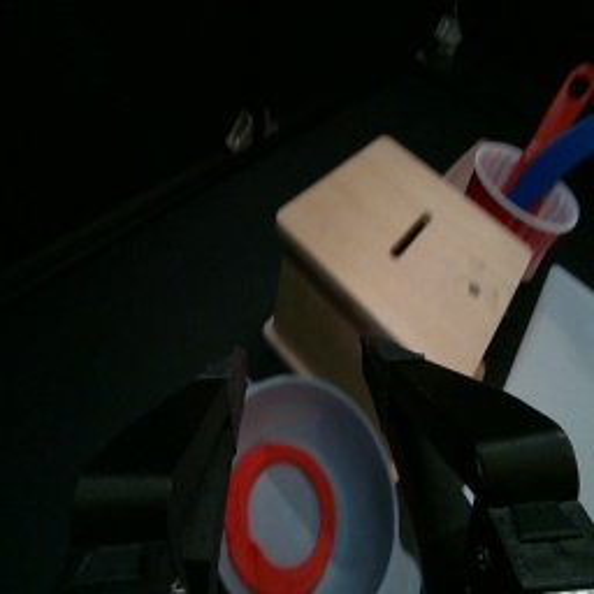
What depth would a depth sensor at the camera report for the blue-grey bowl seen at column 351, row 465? 27.4 cm.
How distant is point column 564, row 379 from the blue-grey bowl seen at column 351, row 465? 20.9 cm.
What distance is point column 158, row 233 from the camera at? 41.2 cm.
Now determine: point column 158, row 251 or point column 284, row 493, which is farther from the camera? Point column 158, row 251.
